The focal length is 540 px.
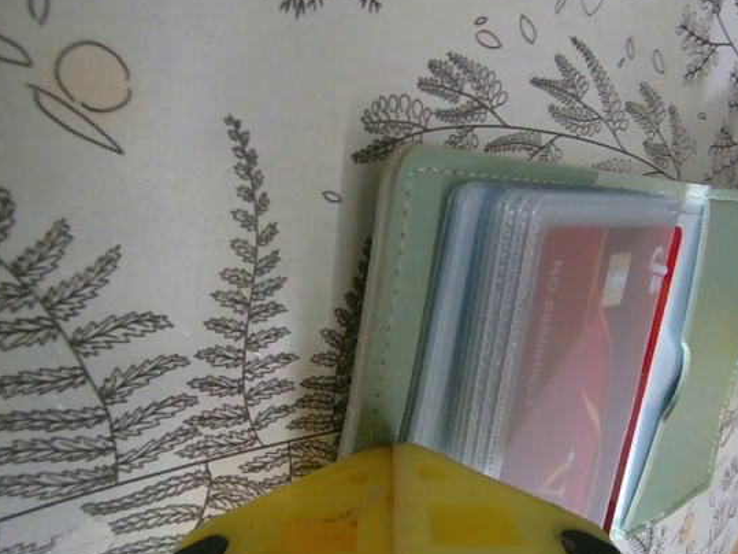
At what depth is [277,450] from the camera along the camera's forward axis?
8.5cm

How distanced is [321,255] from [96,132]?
0.111 ft

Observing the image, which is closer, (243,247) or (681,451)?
(243,247)

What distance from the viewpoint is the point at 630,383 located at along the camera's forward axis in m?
0.128

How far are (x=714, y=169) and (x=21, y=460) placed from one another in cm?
17.5

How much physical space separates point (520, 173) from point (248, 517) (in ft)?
0.235

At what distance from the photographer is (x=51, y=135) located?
5.7 cm

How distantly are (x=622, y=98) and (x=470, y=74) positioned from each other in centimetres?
4.8

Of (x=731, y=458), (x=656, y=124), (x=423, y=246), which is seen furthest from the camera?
(x=731, y=458)

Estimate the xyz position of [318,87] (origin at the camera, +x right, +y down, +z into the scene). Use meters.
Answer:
(-0.007, -0.026, 0.074)

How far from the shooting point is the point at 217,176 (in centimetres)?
6.9

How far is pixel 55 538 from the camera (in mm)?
68

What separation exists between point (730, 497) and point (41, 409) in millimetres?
292

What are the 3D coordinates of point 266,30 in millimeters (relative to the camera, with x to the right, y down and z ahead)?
(-13, -31, 68)

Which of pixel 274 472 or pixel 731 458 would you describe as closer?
pixel 274 472

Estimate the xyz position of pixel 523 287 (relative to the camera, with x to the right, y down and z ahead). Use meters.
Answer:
(0.026, 0.002, 0.090)

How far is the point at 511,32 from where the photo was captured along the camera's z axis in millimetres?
92

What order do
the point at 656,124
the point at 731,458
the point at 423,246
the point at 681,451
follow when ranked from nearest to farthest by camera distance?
1. the point at 423,246
2. the point at 656,124
3. the point at 681,451
4. the point at 731,458

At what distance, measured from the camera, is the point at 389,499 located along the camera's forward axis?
2.82 inches

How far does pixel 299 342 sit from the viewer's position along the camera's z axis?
8.2cm

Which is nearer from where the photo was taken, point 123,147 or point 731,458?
point 123,147

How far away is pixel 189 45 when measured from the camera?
6.3 cm

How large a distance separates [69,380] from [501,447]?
0.074 m
